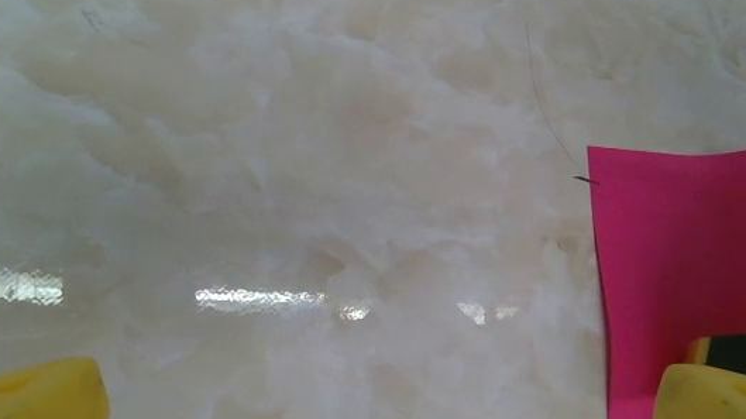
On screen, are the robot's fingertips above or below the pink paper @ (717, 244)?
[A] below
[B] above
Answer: A
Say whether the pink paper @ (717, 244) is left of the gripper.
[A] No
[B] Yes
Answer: A
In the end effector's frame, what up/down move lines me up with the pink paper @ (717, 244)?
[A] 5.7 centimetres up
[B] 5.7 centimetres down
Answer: B
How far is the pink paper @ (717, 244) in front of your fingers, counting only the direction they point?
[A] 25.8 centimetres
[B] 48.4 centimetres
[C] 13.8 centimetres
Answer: C
